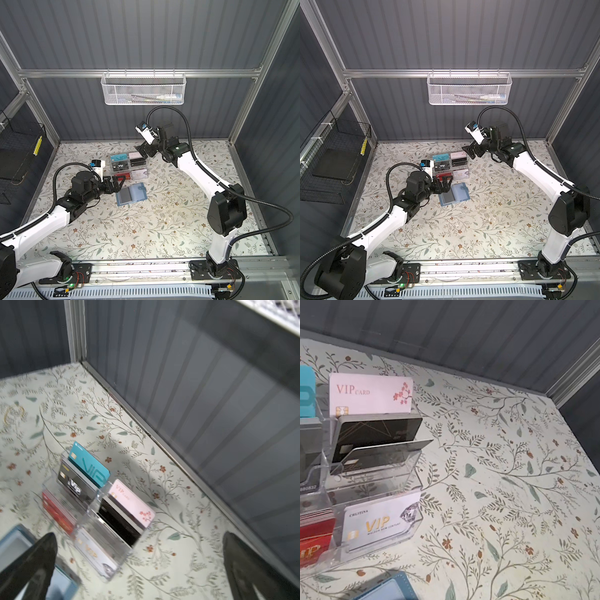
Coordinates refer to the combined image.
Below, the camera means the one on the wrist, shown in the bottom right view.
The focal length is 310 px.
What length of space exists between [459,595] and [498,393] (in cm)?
43.4

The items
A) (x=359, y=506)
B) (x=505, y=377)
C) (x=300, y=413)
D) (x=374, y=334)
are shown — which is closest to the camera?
(x=300, y=413)

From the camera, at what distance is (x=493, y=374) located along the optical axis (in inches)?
28.67

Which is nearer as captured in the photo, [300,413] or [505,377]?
[300,413]

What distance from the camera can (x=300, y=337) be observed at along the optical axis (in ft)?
1.41

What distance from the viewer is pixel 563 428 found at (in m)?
0.75

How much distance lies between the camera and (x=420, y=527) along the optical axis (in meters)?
0.35

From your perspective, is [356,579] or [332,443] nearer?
[332,443]

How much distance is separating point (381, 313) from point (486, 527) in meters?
0.35

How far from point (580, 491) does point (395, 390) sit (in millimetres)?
451

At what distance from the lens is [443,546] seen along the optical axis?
351 mm

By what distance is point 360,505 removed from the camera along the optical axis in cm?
26.1

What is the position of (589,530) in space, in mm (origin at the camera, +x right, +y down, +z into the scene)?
(239, 133, 547)

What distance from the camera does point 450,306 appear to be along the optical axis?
55.0cm

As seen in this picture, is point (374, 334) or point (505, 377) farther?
point (505, 377)

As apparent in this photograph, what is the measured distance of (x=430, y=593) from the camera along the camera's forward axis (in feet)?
1.00

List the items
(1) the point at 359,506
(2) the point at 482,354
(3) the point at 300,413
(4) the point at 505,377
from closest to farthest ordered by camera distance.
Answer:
(3) the point at 300,413
(1) the point at 359,506
(2) the point at 482,354
(4) the point at 505,377

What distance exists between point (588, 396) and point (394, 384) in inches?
25.13

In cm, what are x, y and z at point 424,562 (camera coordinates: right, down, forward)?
(-2.8, 11.4, 32.4)

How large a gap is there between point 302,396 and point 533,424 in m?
0.52

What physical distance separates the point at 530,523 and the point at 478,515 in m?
0.10

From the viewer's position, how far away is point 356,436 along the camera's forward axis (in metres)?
0.26

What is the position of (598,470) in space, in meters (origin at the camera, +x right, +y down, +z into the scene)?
(0.348, 0.049, 0.766)
